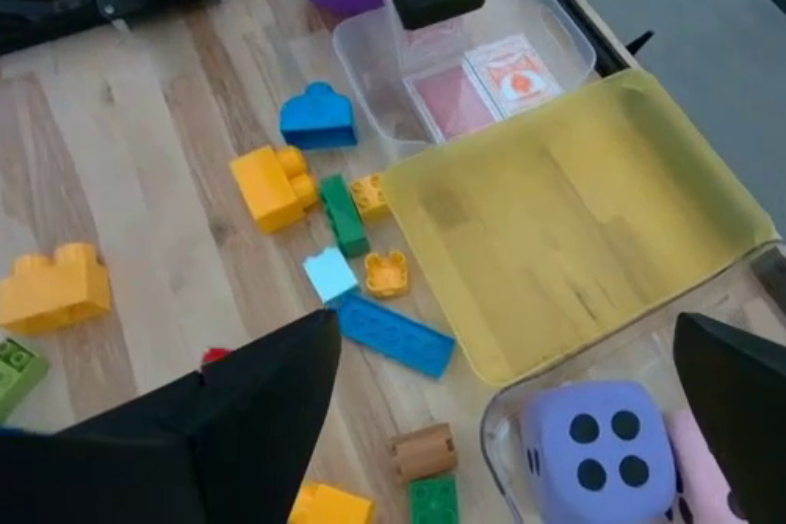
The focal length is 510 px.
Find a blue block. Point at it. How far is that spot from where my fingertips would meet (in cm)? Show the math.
Where the fingertips would meet: at (512, 332), depth ≈ 10.9 cm
Blue block: at (376, 327), depth ≈ 39.9 cm
Ahead = object depth − fingertip depth = 39.9 − 10.9 = 29.0 cm
Right of the fingertips ≈ -7.9 cm
Down from the fingertips ≈ 4.6 cm
Distance = √(ahead² + right² + down²) = √(29.0² + (-7.9)² + 4.6²) = 30.4 cm
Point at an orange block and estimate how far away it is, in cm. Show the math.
Position in the image: (52, 294)
Opposite edges: (41, 255), (59, 327)
Size in the image = √((59 − 41)² + (327 − 255)²) = 74 px
True size ≈ 5.8 cm
Distance from the camera = focal length × true size / size in the image = 510 × 5.8 / 74 = 40.0 cm
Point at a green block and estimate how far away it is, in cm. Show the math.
Position in the image: (338, 204)
Opposite edges: (328, 177), (357, 256)
Size in the image = √((357 − 328)² + (256 − 177)²) = 84 px
True size ≈ 7.1 cm
Distance from the camera = focal length × true size / size in the image = 510 × 7.1 / 84 = 43.1 cm
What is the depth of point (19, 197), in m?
0.45
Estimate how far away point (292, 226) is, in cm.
44.3
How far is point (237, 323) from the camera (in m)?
0.41
